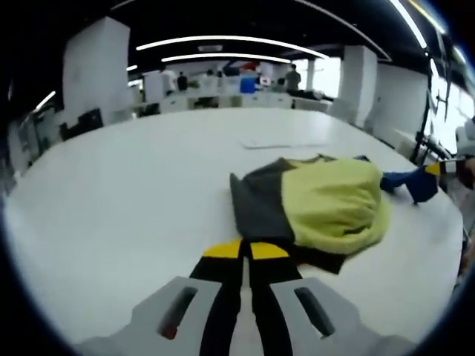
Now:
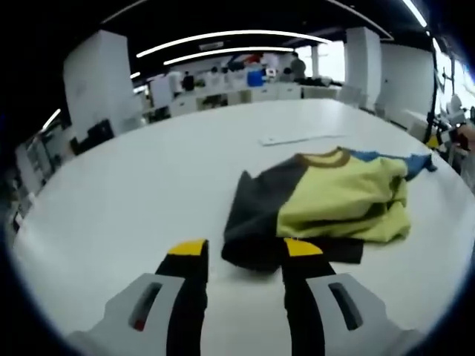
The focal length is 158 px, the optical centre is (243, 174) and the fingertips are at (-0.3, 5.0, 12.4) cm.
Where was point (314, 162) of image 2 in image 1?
[296, 166]
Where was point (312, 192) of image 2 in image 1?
[298, 195]
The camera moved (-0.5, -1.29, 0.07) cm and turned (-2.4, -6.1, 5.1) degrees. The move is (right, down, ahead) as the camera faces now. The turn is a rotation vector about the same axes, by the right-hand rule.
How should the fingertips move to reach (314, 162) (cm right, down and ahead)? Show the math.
Same point in image 1: (296, 166)
Lens distortion: small
Without the rotation = (296, 166) rotated by (2.4, 6.1, -5.1) degrees = (314, 153)
Parallax in y = 153 - 162 = -9 px, too small to triangulate
Depth: about 28.8 cm
Right of the camera: about 14.0 cm
Down from the camera: about -2.4 cm
From the fingertips = (right, down, depth) - fingertips = (14.0, -2.4, 28.8) - (-0.3, 5.0, 12.4) = (14.3, -7.4, 16.4) cm
Is that point where the fingertips would close? no
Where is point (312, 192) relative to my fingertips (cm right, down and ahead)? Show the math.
Same point in image 1: (298, 195)
Lens distortion: small
Without the rotation = (298, 195) rotated by (2.4, 6.1, -5.1) degrees = (319, 183)
Parallax in y = 183 - 192 = -9 px, too small to triangulate
Depth: about 17.2 cm
Right of the camera: about 8.2 cm
Down from the camera: about 2.1 cm
From the fingertips = (right, down, depth) - fingertips = (8.2, 2.1, 17.2) - (-0.3, 5.0, 12.4) = (8.5, -2.9, 4.8) cm
Is that point where the fingertips would close? no
